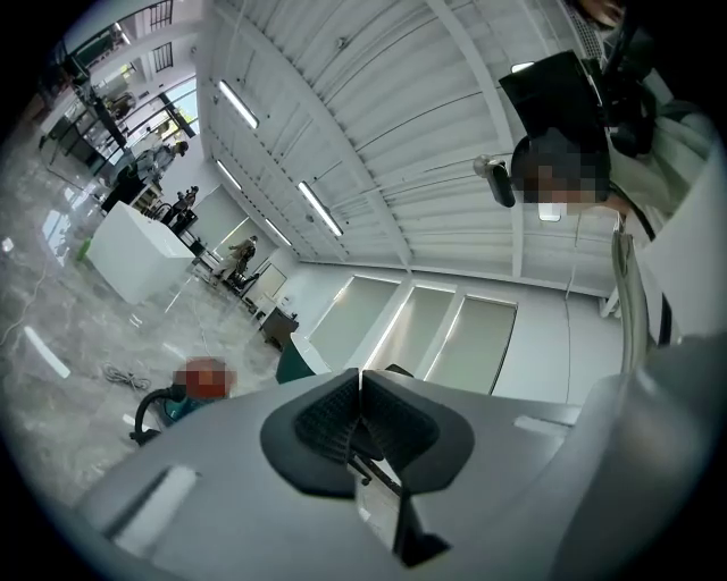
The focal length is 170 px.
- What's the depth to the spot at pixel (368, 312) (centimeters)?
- ~306.1 centimeters
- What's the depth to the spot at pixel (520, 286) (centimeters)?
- ~172.9 centimeters
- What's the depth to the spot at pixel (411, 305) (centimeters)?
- ~261.4 centimeters
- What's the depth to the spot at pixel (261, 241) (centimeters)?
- ~500.1 centimeters
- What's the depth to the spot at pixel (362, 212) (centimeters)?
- ~263.2 centimeters
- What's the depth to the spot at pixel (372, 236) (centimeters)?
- ~301.0 centimeters
